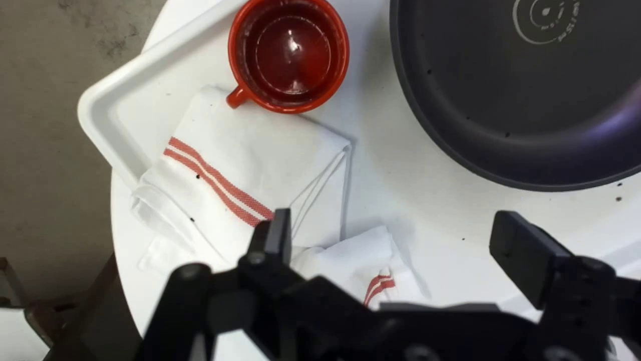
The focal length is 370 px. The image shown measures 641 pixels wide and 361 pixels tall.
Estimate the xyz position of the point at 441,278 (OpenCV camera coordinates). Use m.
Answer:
(0.140, 0.112, 0.427)

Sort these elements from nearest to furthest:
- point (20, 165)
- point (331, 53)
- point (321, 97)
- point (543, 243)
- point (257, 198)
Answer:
point (543, 243), point (321, 97), point (331, 53), point (257, 198), point (20, 165)

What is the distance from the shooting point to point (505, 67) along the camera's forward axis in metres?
0.349

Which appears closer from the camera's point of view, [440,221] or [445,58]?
[445,58]

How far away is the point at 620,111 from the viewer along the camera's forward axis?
0.343 metres

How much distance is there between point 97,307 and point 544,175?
1091 mm

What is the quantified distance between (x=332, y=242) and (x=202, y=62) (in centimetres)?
23.0

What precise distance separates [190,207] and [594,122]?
0.414 metres

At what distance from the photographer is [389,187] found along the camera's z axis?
1.298ft

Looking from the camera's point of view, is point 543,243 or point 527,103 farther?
point 527,103

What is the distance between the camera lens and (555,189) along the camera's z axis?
0.332 meters

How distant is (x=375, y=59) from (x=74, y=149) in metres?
1.143

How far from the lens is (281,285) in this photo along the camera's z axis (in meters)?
0.103

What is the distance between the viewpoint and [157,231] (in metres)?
0.395

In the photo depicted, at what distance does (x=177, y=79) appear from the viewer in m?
0.360

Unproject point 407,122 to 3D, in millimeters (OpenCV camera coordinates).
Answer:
(88, -60, 375)

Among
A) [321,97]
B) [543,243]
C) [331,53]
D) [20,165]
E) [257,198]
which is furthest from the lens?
[20,165]

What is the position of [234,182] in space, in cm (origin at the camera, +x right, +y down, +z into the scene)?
(-9.2, 0.0, 38.5)

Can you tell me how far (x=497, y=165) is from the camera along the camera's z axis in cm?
34.7

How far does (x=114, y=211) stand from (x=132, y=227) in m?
0.025

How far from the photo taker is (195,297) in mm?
96

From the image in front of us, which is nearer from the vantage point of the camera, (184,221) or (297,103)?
(297,103)

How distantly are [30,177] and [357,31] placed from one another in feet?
4.205
